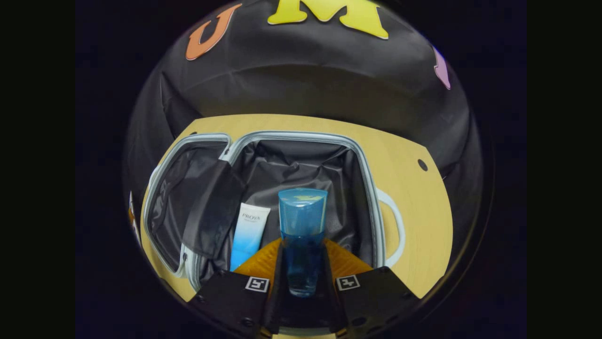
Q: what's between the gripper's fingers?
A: it's got a blue see-through bottle between its fingers.
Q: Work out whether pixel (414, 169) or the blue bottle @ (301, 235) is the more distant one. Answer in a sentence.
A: Depth comparison of pixel (414, 169) and the blue bottle @ (301, 235): the farther is pixel (414, 169).
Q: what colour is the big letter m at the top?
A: the m is yellow.
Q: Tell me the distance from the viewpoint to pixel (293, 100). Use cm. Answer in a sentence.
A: Measured from the camera, pixel (293, 100) is 50.4 centimetres away.
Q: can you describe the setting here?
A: an open case with a dark lining and a pale rim sits on a light wood-look table, with a white and blue tube inside it. behind the table there's a dark cloth backdrop with some big letters on it.
